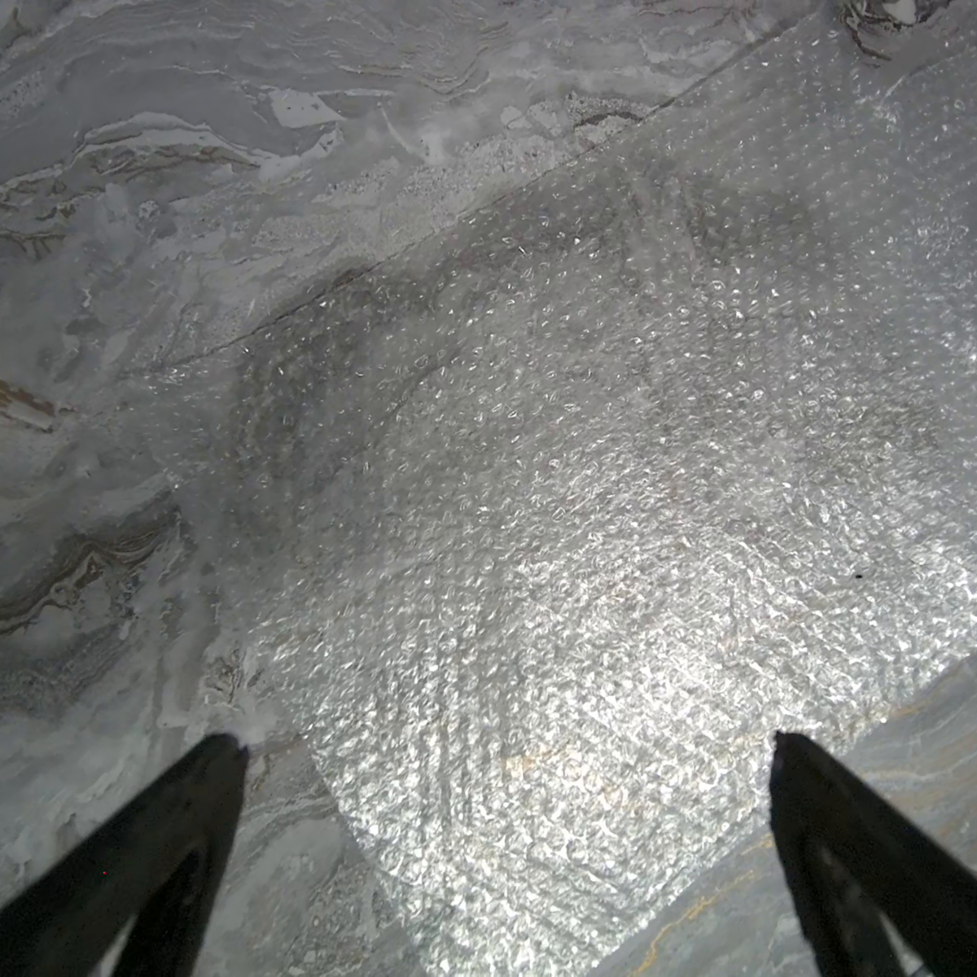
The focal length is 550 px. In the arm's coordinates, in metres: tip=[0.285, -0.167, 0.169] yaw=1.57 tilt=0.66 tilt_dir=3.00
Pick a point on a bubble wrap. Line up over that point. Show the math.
Bubble wrap: pixel (678, 456)
Spot straight below the gripper: (476, 653)
Offset right in the picture ≈ 0.100 m
Offset up in the picture ≈ 0.087 m
Picture right, in the arm's axes = (cos(yaw), sin(yaw)) = (cos(1.57), sin(1.57)) = (0.001, 1.000)
Picture up, in the arm's axes = (-sin(yaw), cos(yaw)) = (-1.000, 0.001)
Move = offset right × picture right + offset up × picture up = 0.100 × (0.001, 1.000) + 0.087 × (-1.000, 0.001) = (-0.087, 0.100) m
Target = tip + move = (0.285, -0.167) + (-0.087, 0.100) = (0.198, -0.067) m
Length of the move = √((-0.087)² + 0.100²) = 0.133 m
Lined up already (within 0.02 m)? 0.133 ≥ 0.02, so no
